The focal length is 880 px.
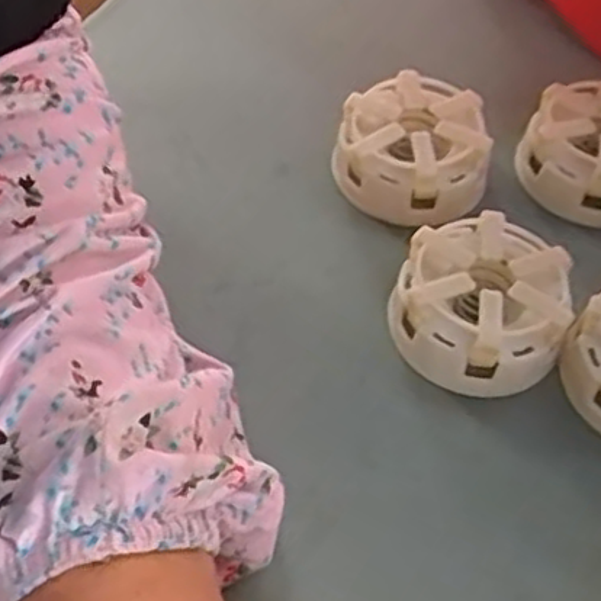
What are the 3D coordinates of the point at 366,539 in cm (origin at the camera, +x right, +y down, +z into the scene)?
(2.2, 8.0, 29.4)

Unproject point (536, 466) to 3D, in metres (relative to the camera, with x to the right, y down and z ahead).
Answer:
(0.084, 0.059, 0.312)

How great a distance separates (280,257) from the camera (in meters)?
0.363

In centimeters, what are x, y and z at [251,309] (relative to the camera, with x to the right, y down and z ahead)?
(-1.9, 0.4, 34.6)

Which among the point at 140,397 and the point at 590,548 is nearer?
the point at 140,397

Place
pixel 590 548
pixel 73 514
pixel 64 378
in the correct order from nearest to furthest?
pixel 73 514 < pixel 64 378 < pixel 590 548

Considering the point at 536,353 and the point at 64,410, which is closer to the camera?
the point at 64,410

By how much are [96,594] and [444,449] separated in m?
0.144

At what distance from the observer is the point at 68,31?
1.056 feet

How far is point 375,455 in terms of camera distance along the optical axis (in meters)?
0.314

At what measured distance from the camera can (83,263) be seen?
273mm

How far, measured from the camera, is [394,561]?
289mm

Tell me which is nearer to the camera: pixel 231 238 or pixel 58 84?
pixel 58 84

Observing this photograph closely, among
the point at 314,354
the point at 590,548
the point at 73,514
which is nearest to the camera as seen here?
the point at 73,514

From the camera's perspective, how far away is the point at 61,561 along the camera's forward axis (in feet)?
0.721

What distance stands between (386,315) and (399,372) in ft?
0.079

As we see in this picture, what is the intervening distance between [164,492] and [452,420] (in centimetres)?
13.1

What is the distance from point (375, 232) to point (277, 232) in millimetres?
41

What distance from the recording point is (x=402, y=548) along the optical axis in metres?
0.292

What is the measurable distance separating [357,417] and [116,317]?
0.331ft

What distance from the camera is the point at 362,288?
0.357m

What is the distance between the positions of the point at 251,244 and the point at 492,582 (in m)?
0.163

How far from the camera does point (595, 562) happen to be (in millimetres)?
287
